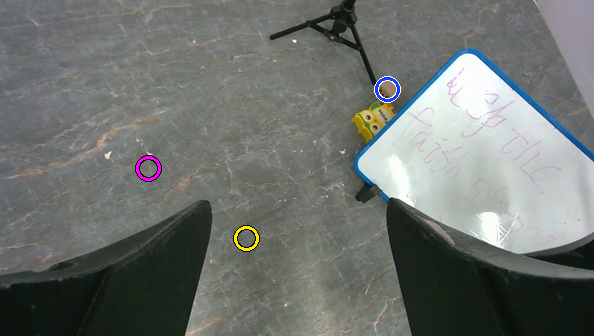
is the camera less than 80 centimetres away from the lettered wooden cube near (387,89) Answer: yes
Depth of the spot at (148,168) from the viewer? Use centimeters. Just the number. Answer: 37.8
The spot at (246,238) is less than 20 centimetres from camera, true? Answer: no
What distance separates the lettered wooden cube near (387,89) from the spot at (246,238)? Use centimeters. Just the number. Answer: 31.2
